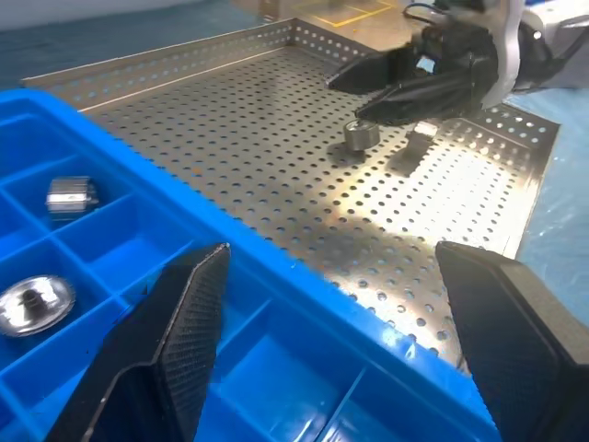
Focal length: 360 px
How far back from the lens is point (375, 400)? Point (375, 400) appears at a camera distance of 16.9 cm.
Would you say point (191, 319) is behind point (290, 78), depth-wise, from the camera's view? no
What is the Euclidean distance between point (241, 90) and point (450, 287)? The actual distance between point (241, 90) and point (450, 287) is close to 40.7 cm.
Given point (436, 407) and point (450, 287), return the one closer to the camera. In the comparison between point (436, 407) and point (450, 287), the closer to the camera is point (450, 287).
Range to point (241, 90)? From where the picture was taken, point (241, 90) is about 44.4 cm away.
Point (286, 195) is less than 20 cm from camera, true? no
